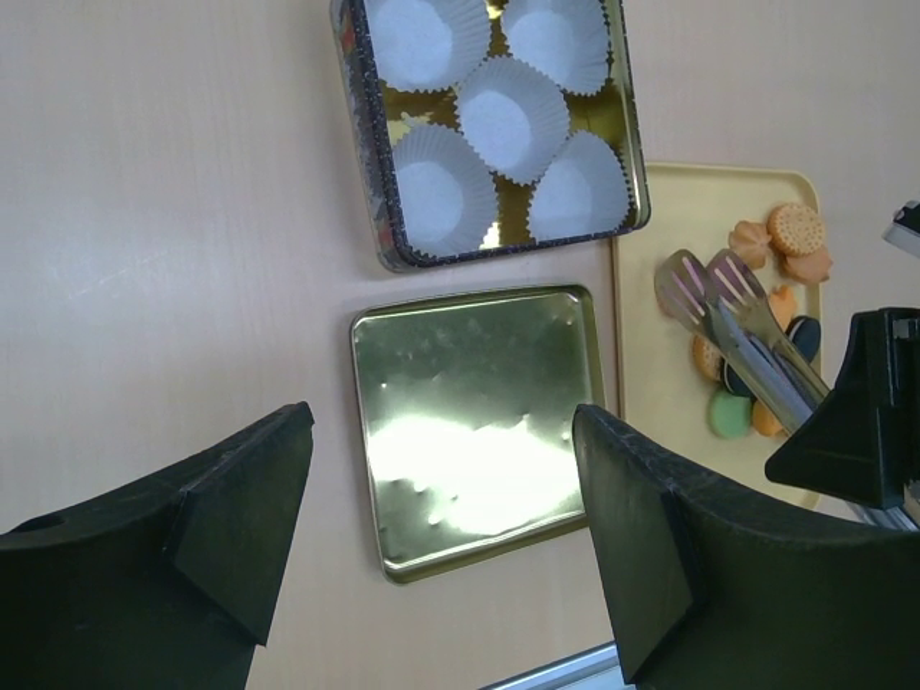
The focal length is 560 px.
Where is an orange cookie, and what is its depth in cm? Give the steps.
Pixel: (797, 229)
Edges: (788, 204), (805, 255)
Apparent size = √((805 − 788)² + (255 − 204)²) = 54 px
True size ≈ 4.5 cm
Distance = focal length × true size / apparent size = 560 × 4.5 / 54 = 46.7 cm
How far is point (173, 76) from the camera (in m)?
0.297
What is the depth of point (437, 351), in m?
0.363
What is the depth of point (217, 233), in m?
0.309
